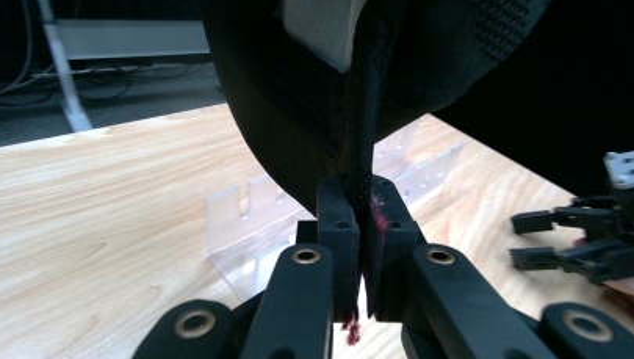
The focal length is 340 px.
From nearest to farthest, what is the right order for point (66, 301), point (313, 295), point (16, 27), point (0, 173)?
point (313, 295) < point (66, 301) < point (0, 173) < point (16, 27)

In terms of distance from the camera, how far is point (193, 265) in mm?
281

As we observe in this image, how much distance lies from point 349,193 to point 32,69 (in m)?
1.936

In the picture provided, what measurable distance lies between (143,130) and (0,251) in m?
0.192

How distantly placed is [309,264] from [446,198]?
0.384 metres

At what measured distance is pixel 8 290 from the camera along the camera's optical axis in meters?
0.238

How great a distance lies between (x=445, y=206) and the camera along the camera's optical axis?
0.405 metres

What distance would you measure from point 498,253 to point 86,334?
0.374 metres

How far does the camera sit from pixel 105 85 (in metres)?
1.706

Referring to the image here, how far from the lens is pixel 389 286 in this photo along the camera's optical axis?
0.270 feet

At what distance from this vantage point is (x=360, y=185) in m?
0.092

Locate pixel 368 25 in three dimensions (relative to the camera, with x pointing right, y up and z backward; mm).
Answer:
(12, 34, -76)

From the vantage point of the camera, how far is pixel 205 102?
1785 millimetres

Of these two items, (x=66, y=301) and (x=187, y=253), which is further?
(x=187, y=253)

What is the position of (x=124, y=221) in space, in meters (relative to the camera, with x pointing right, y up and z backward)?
(-0.171, -0.038, -0.302)

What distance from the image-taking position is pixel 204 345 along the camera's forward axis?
52mm

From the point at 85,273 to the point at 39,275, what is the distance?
29 mm

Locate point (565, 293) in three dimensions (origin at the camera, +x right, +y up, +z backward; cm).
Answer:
(24.7, -11.3, -33.1)

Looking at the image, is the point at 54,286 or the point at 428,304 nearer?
the point at 428,304

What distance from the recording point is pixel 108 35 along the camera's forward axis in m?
1.463

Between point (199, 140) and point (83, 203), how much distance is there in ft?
0.478

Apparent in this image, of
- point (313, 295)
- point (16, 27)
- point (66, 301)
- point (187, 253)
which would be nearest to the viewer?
point (313, 295)

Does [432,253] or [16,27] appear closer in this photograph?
[432,253]
